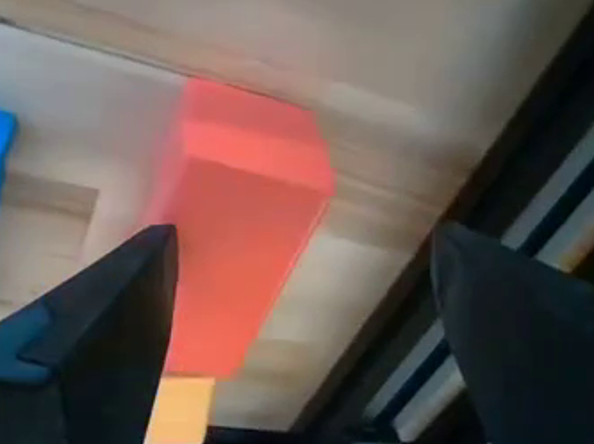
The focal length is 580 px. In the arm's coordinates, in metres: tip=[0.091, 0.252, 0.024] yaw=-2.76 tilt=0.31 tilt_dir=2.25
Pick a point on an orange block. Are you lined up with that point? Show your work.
Orange block: pixel (247, 182)
Where the gripper would land: (306, 225)
Error right in the image ≈ -0.012 m
Error up in the image ≈ 0.011 m
Image right, in the arm's axes = (cos(yaw), sin(yaw)) = (cos(-2.76), sin(-2.76)) = (-0.928, -0.372)
Image up, in the arm's axes = (-sin(yaw), cos(yaw)) = (0.372, -0.928)
Move = error right * image right + error up * image up = -0.012 * (-0.928, -0.372) + 0.011 * (0.372, -0.928) = (0.015, -0.006) m
New position = tip + move = (0.091, 0.252) + (0.015, -0.006) = (0.106, 0.246) m
Distance to move = sqrt(0.015^2 + (-0.006)^2) = 0.016 m
Lined up (within 0.02 m)? 0.016 < 0.02, so yes
